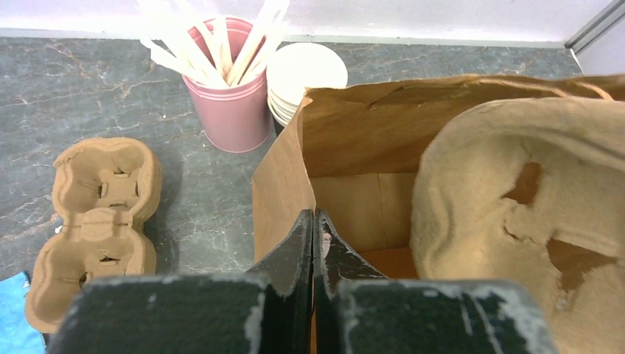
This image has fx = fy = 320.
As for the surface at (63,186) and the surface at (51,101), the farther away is the surface at (51,101).
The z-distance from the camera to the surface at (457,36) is 24.7 inches.
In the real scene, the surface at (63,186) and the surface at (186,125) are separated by 7.1 inches, point to point.
